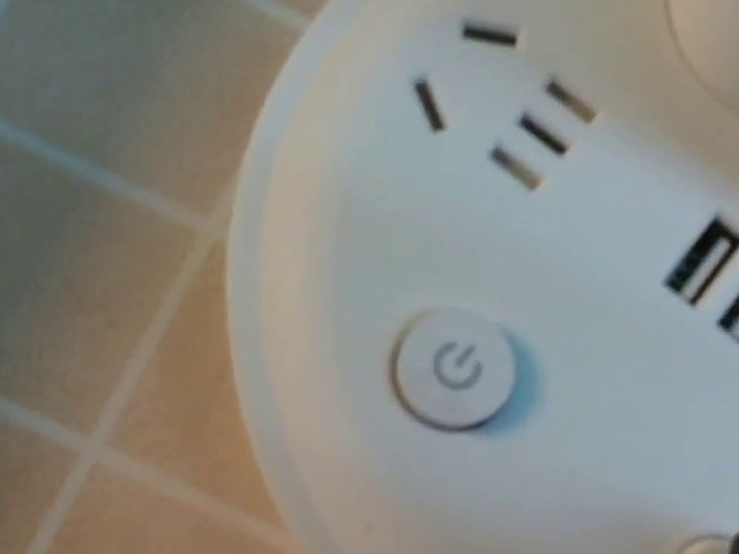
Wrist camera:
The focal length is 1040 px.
Prompt: How far into the scene is the spot at (x=230, y=551), counting from the camera?
Response: Roughly 15.1 cm

Prompt: Estimate how far the spot at (x=271, y=135) lies from the spot at (x=230, y=551) in the physical scene.
Response: Roughly 6.0 cm

Prompt: Measure the straight-line distance from the spot at (x=477, y=486) to the spot at (x=566, y=487).
Response: Roughly 1.1 cm

Prompt: What is the depth value of the spot at (x=440, y=515)?
Response: Roughly 12.7 cm

Prompt: depth from camera for the spot at (x=336, y=331)
Response: Roughly 13.2 cm

Prompt: Estimate the camera's range to the spot at (x=552, y=534).
Response: Roughly 12.7 cm

Prompt: From this vantage point, how far off is the spot at (x=477, y=486)?
Response: Roughly 12.8 cm

Prompt: Where along the depth axis is the spot at (x=271, y=135), counting from the camera?
Response: Roughly 14.1 cm

